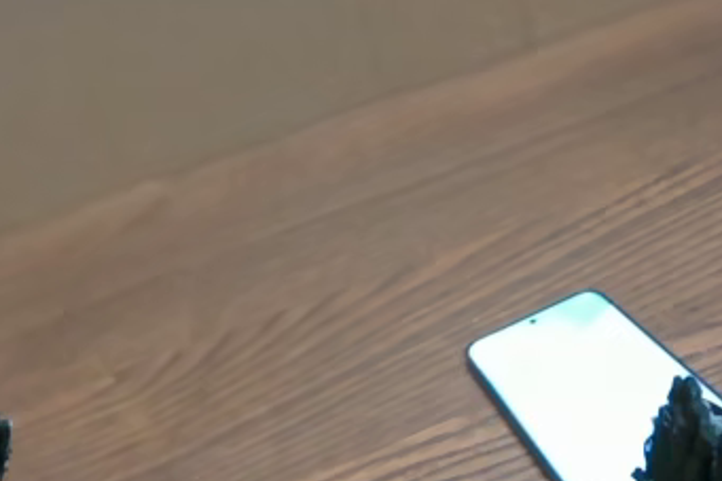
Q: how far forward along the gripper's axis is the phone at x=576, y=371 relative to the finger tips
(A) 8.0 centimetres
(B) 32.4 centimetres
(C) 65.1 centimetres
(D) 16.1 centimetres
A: D
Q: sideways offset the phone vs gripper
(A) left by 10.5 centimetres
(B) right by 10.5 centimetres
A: B
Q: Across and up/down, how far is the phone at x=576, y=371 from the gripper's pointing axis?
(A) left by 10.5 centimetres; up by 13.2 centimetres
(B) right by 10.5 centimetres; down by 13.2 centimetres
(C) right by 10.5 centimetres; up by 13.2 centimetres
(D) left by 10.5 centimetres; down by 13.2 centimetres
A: B
